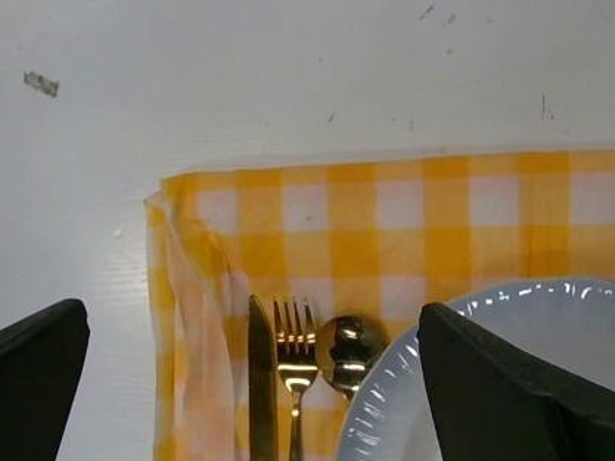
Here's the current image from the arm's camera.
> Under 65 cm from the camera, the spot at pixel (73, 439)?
yes
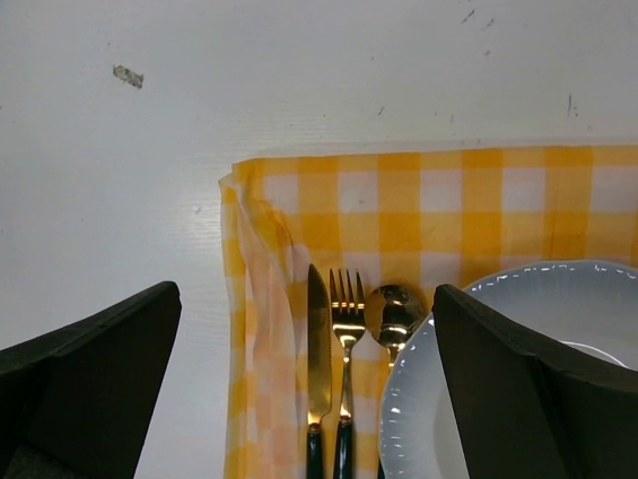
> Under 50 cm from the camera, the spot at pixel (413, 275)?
yes
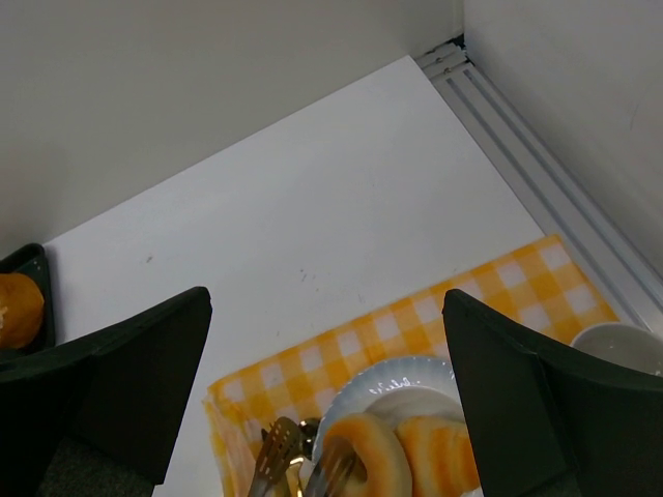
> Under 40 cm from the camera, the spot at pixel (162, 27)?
no
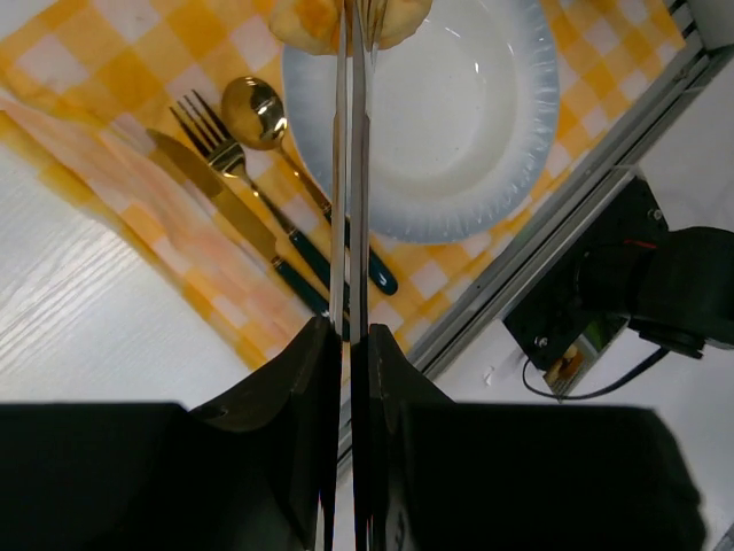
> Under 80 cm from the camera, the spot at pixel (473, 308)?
yes
